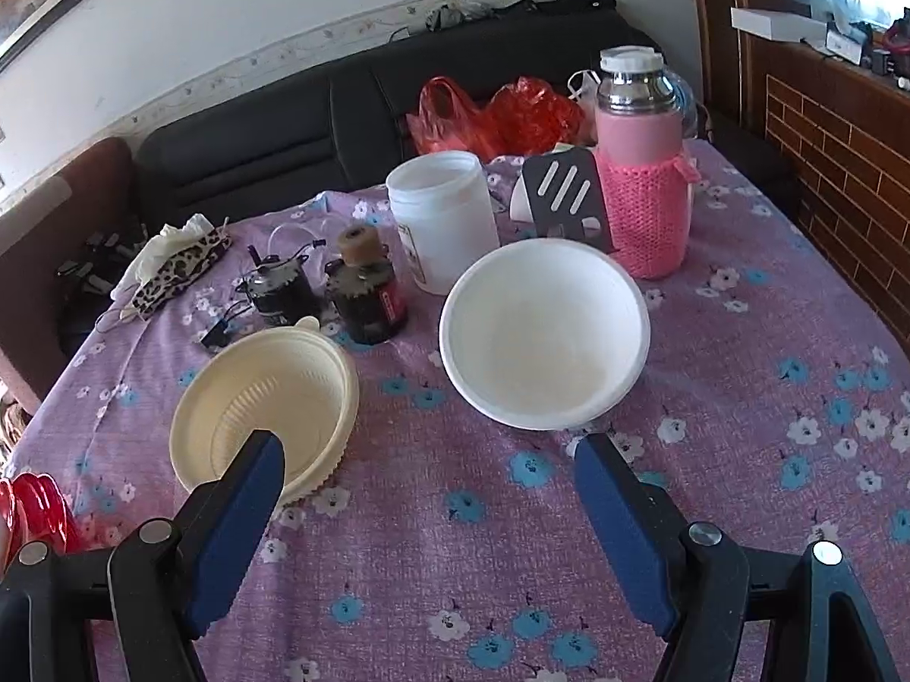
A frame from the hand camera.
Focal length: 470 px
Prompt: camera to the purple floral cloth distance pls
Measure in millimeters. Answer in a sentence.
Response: The estimated depth of the purple floral cloth from the camera is 213mm.

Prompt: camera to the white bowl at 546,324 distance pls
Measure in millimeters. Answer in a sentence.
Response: The estimated depth of the white bowl at 546,324 from the camera is 318mm.

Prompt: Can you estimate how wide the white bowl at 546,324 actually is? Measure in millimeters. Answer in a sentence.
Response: Width-wise, the white bowl at 546,324 comes in at 134mm.

